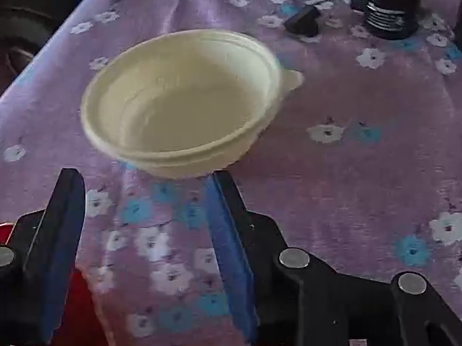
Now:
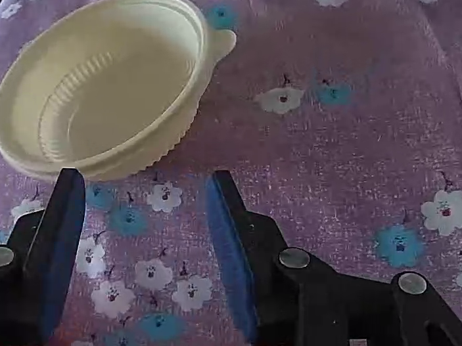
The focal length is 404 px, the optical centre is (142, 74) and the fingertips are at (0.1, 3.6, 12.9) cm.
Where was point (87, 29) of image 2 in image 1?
[169, 54]
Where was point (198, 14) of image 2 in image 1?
[271, 56]
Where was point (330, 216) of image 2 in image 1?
[359, 223]
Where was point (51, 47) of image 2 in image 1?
[135, 63]
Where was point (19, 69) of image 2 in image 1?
[108, 75]
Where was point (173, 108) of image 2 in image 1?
[248, 126]
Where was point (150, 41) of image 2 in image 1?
[224, 72]
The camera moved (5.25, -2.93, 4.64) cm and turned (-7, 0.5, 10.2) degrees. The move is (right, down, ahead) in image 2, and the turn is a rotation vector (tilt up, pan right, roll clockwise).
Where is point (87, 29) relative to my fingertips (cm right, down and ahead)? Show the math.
In image 1: (169, 54)
Lens distortion: small
With the camera's turn undone = (169, 54) rotated by (7, -0.5, -10.2) degrees = (157, 0)
Shift in x = 157 - 87 = 70 px
Pixels from centre = 157 - 142 = 15 px
Depth = (focal length × move right - pixels from centre × move ahead) / shift = (404 × 5.25 - 15 × 4.64) / 70 = (2121 - 69.6) / 70 = 2051.4 / 70 = 29.3 cm
Right of the camera = (x - centre x) × depth / focal length = (87 - 142) × 29.3 / 404 = -4.0 cm
Down from the camera = (y - centre y) × depth / focal length = (29 - 74) × 29.3 / 404 = -3.3 cm
From the fingertips = (right, down, depth) - fingertips = (-4.0, -3.3, 29.3) - (0.1, 3.6, 12.9) = (-4.1, -6.9, 16.4) cm
Between the fingers? no
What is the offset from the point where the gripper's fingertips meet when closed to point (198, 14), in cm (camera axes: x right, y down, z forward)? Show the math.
In image 1: (271, 56)
Lens distortion: too large to triangulate
Estimated depth ≈ 23.3 cm
Right of the camera = (x - centre x) × depth / focal length = (198 - 142) × 23.3 / 404 = 3.2 cm
Down from the camera = (y - centre y) × depth / focal length = (14 - 74) × 23.3 / 404 = -3.5 cm
From the fingertips = (right, down, depth) - fingertips = (3.2, -3.5, 23.3) - (0.1, 3.6, 12.9) = (3.1, -7.1, 10.4) cm
Between the fingers? no
